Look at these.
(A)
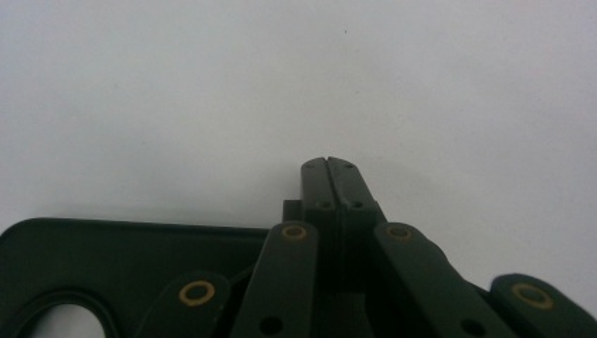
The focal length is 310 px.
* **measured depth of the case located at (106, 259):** 11 centimetres
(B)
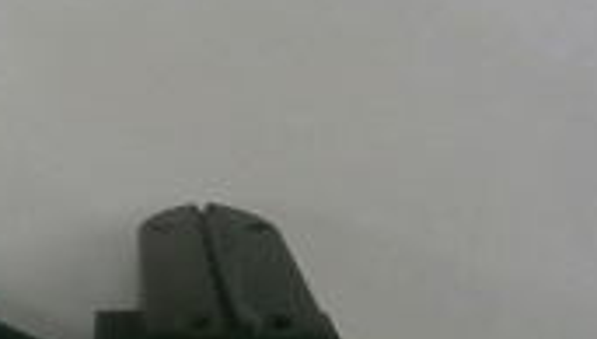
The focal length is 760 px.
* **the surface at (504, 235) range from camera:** 12 centimetres
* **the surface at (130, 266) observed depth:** 11 centimetres
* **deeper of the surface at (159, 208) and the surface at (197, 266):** the surface at (159, 208)
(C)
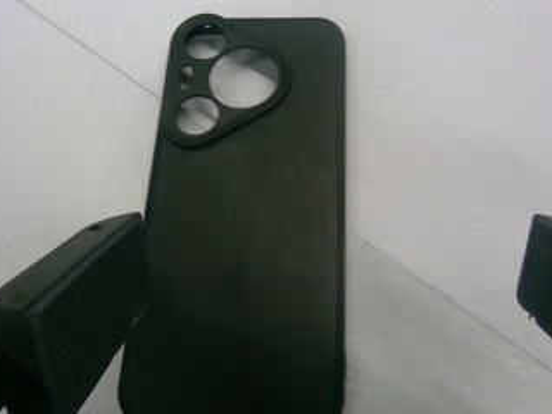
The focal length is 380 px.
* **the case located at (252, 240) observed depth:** 14 centimetres
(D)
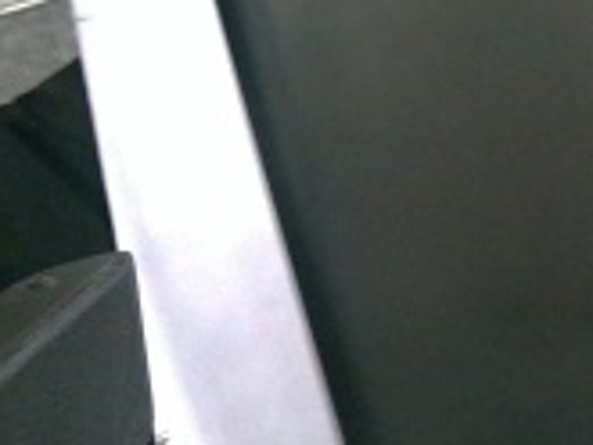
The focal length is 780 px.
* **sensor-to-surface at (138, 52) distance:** 27 centimetres
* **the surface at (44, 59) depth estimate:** 123 centimetres
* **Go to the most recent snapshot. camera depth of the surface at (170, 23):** 28 centimetres
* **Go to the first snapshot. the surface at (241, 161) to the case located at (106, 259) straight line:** 6 centimetres
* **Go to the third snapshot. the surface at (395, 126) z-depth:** 16 centimetres
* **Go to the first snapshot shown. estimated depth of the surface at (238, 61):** 14 centimetres
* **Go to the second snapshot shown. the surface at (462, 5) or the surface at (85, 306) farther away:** the surface at (462, 5)
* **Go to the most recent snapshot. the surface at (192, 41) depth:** 27 centimetres
